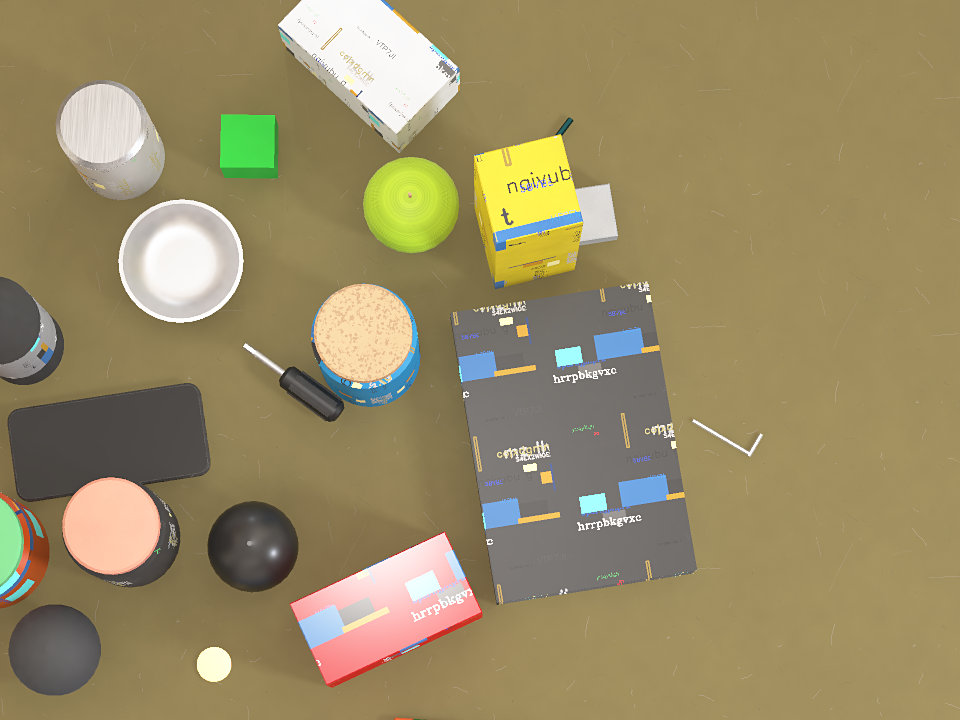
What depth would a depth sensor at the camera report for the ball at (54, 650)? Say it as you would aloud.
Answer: Two hundred six centimetres
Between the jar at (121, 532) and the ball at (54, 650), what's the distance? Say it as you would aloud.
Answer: Eleven centimetres
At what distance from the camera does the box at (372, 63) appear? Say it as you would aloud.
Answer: Two hundred eleven centimetres
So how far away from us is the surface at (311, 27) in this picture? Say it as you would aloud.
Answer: Two hundred twelve centimetres
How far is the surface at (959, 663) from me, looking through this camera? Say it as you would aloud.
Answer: Two hundred twelve centimetres
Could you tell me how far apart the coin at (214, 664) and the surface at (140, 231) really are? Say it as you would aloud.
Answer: Thirty-three centimetres
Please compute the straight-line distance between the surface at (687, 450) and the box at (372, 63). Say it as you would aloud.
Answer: Thirty-seven centimetres
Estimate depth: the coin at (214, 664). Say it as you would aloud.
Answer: Two hundred twelve centimetres
